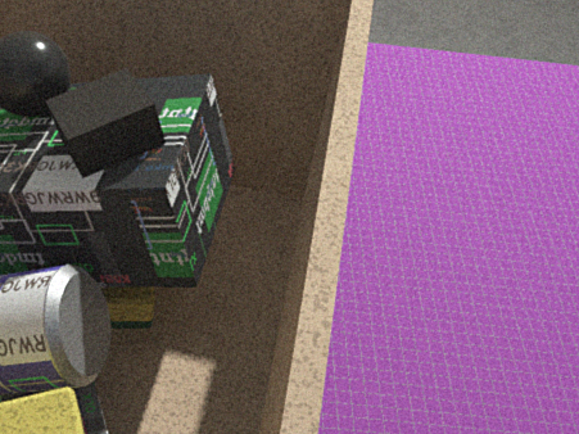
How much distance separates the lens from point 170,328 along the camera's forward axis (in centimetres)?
47.3

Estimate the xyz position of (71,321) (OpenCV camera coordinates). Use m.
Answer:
(-0.092, 0.044, 0.353)

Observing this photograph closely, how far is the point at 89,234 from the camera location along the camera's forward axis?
389 millimetres

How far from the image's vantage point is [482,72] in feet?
2.395

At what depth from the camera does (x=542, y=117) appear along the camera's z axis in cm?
69.4

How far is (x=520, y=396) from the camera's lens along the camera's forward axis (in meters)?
0.485

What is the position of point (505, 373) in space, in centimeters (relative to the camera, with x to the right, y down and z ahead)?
(12.1, 8.8, 49.6)

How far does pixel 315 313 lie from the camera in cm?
27.7

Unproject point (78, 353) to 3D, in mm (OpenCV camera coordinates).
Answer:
(-89, 58, 355)

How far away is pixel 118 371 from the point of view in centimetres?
44.6

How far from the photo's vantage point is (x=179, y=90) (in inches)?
16.55

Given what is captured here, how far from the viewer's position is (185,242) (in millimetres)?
386
